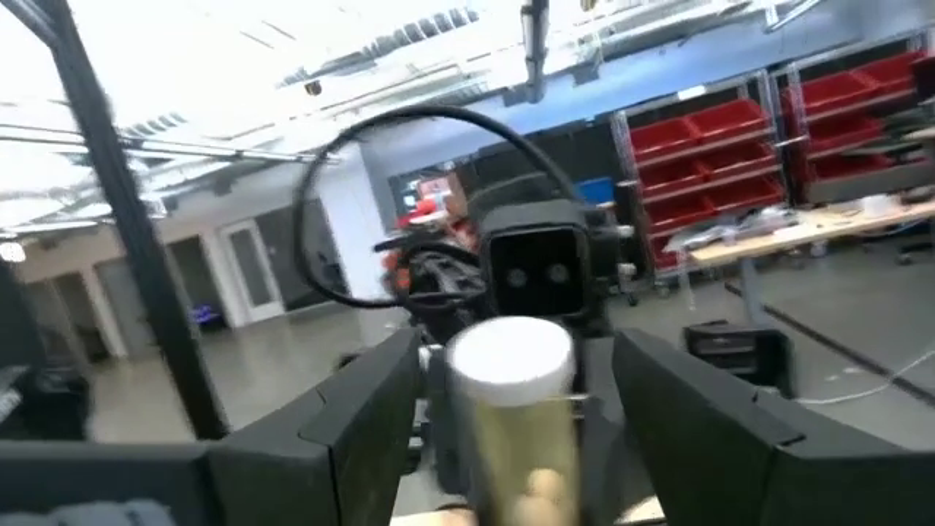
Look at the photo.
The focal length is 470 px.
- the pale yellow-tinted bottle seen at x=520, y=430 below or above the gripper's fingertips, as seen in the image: below
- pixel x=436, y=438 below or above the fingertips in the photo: below
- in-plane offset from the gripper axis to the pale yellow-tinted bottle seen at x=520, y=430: 3 millimetres to the right, 32 millimetres down
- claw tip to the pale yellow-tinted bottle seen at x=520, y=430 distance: 33 millimetres
